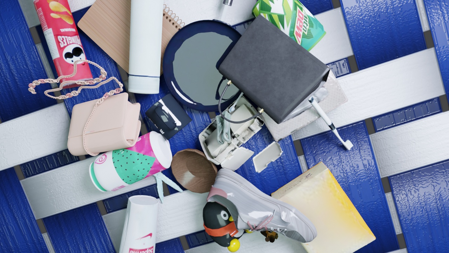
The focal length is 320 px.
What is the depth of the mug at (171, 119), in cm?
70.0
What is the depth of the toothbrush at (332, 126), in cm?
69.2
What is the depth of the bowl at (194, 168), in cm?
73.8
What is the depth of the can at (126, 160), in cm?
71.2
